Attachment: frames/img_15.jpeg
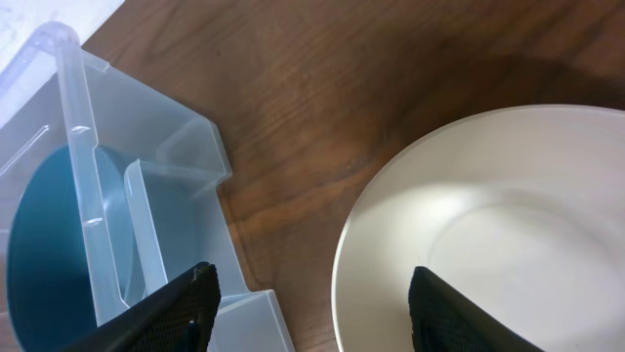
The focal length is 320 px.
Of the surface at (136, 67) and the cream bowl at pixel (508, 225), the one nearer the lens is the cream bowl at pixel (508, 225).
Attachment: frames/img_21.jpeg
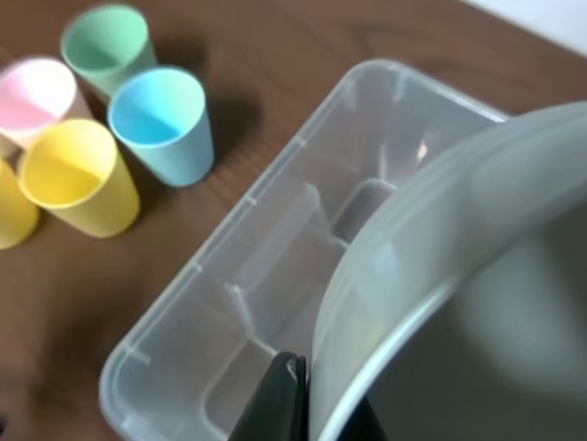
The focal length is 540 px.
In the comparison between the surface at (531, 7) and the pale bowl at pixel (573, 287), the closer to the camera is the pale bowl at pixel (573, 287).
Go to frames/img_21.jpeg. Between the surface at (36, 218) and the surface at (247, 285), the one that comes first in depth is the surface at (247, 285).
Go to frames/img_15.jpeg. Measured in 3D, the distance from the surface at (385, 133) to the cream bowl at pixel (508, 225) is 9 centimeters.
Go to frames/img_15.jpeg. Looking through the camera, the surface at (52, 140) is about 25 centimeters away.
